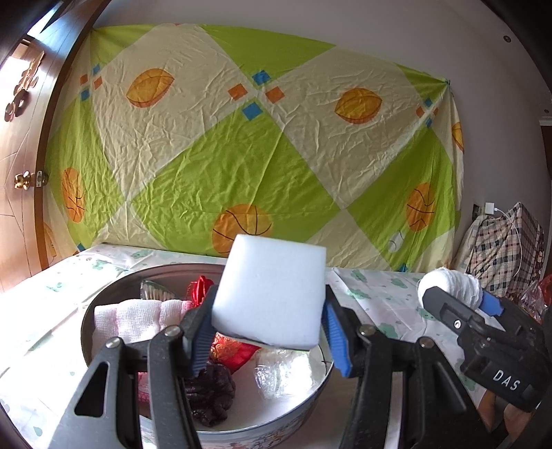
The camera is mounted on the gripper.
Distance of the spot at pixel column 391, row 336 from the lens? A rough figure will do.
Roughly 27 cm.
From where this photo was taken, how far away is the spot at pixel column 349, row 147? A rough figure will do.
Roughly 47 cm.
How far off is the spot at pixel column 252, row 276 from whoever took this picture? A rough figure will do.
Roughly 11 cm.
the spot at pixel column 216, row 209 further than 30 cm from cam
(yes/no)
Yes.
How far away does the spot at pixel column 260, row 242 sit from the point where this was shot? A rough figure will do.
Roughly 12 cm.
i need the depth for the spot at pixel column 305, row 326
A rough figure will do.
Roughly 9 cm.
What's the camera depth reading for the spot at pixel column 294, row 292? A rough figure will do.
Roughly 10 cm.
